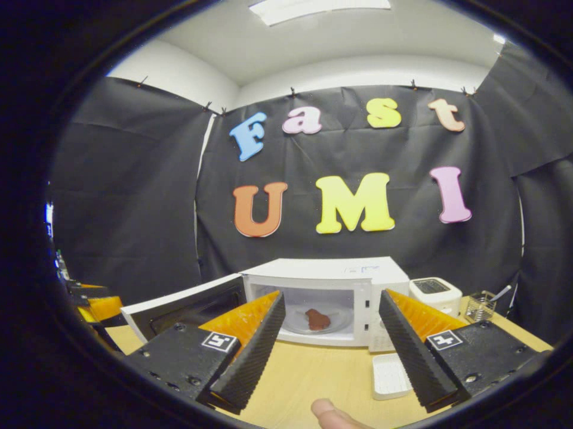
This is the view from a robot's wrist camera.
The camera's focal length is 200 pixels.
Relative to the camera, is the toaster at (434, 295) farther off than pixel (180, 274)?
No
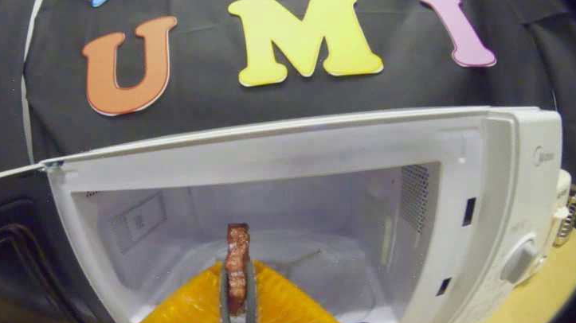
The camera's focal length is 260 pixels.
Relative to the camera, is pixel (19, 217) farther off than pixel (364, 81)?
No
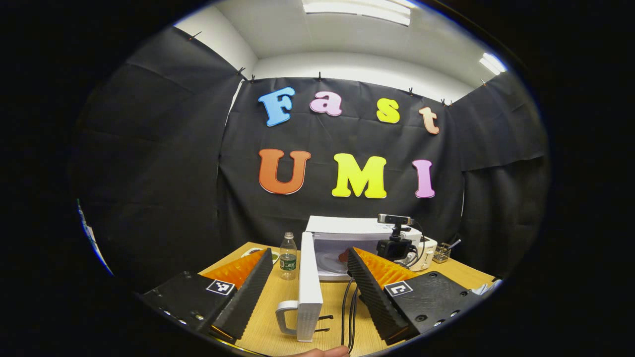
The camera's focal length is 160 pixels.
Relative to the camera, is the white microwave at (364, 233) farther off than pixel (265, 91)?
No
